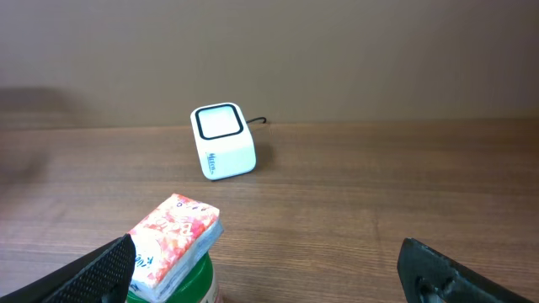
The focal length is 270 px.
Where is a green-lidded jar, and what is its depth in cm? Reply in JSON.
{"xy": [197, 290], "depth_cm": 19.2}
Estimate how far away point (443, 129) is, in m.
0.53
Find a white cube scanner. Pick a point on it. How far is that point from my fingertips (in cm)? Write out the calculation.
Where the fingertips would meet: pixel (266, 250), depth ≈ 9.5 cm
White cube scanner: pixel (223, 139), depth ≈ 43.2 cm
Forward = object depth - fingertip depth = 43.2 - 9.5 = 33.7 cm
Right of the fingertips ≈ -6.8 cm
Down from the fingertips ≈ -5.3 cm
Total distance = √(forward² + right² + down²) = √(33.7² + (-6.8)² + (-5.3)²) = 34.8 cm
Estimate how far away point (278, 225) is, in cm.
34.2
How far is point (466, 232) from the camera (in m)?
0.31
